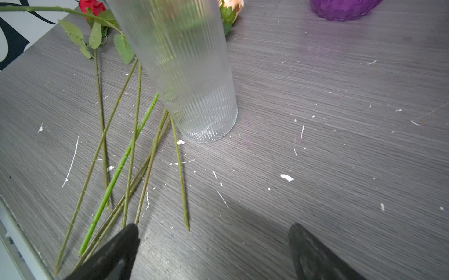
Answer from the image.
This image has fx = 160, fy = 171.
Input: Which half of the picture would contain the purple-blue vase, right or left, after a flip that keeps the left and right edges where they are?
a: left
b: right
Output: b
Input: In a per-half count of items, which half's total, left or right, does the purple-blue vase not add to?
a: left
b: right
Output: a
